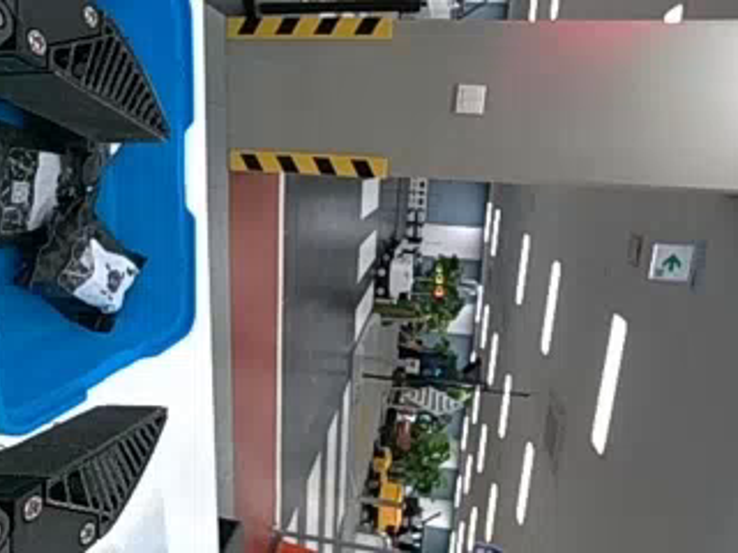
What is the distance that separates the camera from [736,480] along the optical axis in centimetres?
267.4

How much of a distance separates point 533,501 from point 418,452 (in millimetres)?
4522

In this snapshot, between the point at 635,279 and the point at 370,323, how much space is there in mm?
5147

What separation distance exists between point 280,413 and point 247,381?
2.778 ft

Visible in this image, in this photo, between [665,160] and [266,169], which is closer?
[665,160]

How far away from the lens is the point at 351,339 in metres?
7.10

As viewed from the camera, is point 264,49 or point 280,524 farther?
point 280,524

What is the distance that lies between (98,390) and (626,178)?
231.7 cm

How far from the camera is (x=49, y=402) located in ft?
1.04

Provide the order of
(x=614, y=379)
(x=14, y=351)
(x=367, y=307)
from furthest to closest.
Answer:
1. (x=367, y=307)
2. (x=614, y=379)
3. (x=14, y=351)

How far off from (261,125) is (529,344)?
6355 mm

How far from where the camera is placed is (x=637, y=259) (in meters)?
4.14

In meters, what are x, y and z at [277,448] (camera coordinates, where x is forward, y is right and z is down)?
(3.839, -0.709, 1.335)

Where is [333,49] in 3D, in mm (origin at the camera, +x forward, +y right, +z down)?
(2310, -168, -1060)

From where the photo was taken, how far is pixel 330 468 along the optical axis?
6150 millimetres

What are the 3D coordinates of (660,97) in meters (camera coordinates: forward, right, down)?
(2.159, 1.238, -0.761)

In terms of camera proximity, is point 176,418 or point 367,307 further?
point 367,307

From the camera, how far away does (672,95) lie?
2.15m

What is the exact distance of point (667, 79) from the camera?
7.027 ft

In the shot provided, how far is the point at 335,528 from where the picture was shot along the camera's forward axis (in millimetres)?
6662

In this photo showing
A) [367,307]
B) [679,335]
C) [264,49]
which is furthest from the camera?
[367,307]

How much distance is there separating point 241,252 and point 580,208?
14.324 ft

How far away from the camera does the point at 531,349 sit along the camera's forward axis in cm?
762.4
